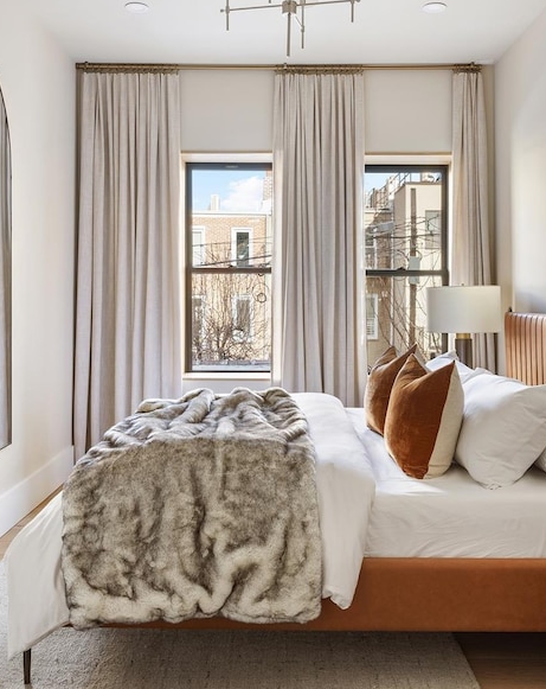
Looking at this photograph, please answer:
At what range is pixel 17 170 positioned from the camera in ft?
13.1

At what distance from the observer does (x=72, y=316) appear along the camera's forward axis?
200 inches

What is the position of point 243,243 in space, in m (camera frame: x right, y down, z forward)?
(-0.21, -0.72, 5.44)

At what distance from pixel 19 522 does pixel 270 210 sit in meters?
2.74

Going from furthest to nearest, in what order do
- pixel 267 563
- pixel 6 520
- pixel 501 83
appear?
1. pixel 501 83
2. pixel 6 520
3. pixel 267 563

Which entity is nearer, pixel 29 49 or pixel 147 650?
pixel 147 650

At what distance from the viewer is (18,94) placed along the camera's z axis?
4.01 metres

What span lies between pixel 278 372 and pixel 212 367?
573mm

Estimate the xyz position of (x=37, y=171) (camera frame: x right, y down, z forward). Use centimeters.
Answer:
(-134, -98, 432)

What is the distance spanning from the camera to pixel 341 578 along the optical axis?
2134 millimetres

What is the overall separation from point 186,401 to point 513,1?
9.15 ft

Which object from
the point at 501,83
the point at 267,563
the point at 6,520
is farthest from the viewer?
the point at 501,83

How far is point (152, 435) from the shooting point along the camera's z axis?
238 centimetres

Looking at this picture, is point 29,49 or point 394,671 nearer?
point 394,671

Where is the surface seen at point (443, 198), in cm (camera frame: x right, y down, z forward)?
(121, -104, 542)

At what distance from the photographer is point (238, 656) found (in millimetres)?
2383

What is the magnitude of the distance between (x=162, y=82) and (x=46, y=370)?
208 cm

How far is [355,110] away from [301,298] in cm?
129

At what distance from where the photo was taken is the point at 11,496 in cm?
390

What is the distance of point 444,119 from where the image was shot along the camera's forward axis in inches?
202

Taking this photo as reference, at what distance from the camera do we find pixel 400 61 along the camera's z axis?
198 inches

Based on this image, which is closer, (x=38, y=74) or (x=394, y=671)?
(x=394, y=671)

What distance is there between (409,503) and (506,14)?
317 cm
